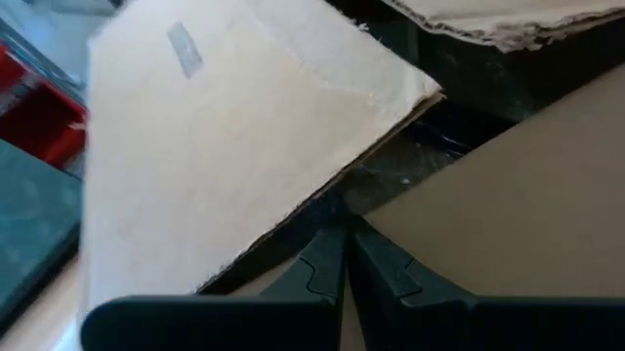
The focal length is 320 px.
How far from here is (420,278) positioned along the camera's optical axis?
6.5 centimetres

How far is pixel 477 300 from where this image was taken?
0.036 metres

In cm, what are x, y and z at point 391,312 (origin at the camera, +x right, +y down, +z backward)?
(1.5, 2.7, -6.2)

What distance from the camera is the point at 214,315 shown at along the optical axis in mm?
34

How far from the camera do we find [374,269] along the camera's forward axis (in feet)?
0.236

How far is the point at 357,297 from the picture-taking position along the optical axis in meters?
0.086

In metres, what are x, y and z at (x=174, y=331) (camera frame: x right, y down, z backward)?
(-0.016, 0.017, -0.035)

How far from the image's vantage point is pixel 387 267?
0.229 ft

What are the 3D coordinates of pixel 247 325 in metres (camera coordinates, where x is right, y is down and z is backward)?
(-0.007, 0.016, -0.035)

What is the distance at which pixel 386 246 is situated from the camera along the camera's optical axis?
0.082m

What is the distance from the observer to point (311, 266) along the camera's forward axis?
70 millimetres

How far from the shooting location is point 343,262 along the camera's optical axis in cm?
7.6
